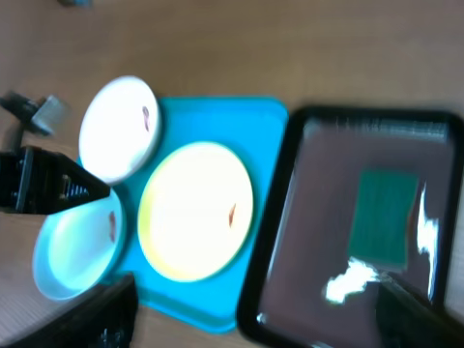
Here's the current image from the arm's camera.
How far would my fingertips travel in a straight line to get to the yellow plate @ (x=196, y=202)?
A: 35 centimetres B: 66 centimetres
=> A
